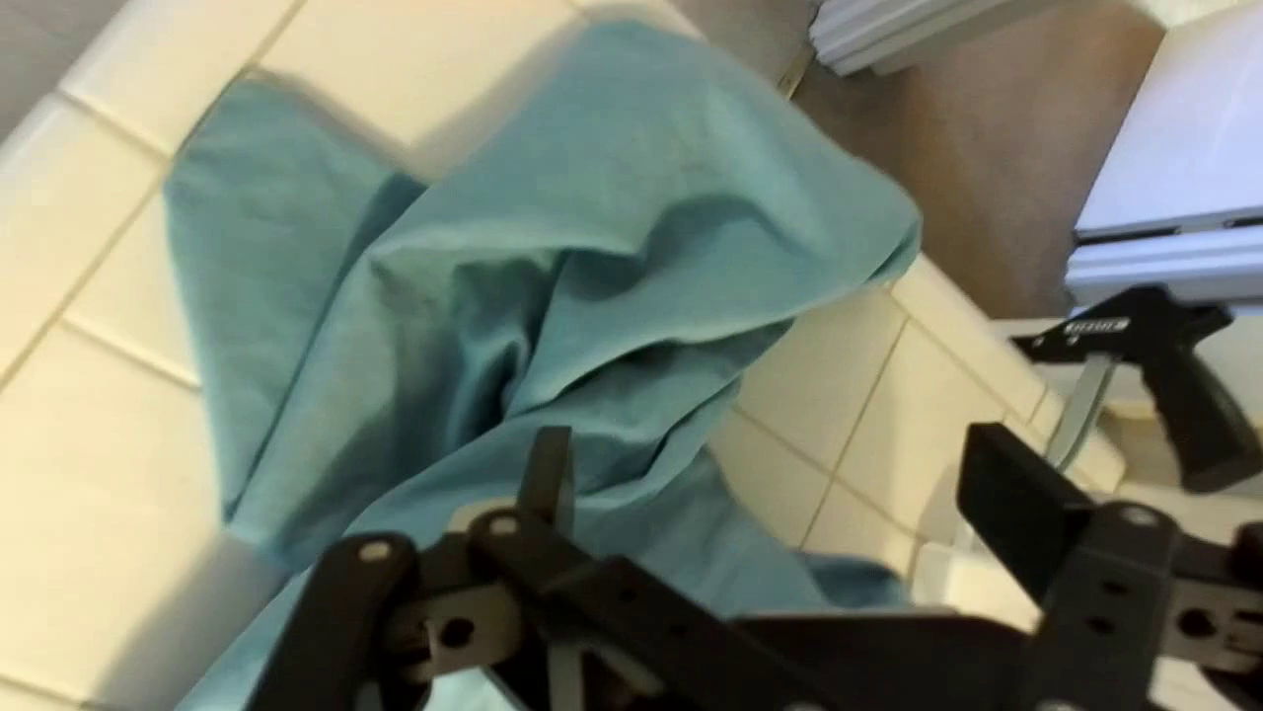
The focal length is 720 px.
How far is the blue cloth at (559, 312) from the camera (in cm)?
28.9
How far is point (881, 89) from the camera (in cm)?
170.1
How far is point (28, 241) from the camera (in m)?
0.24
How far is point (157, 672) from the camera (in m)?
0.26
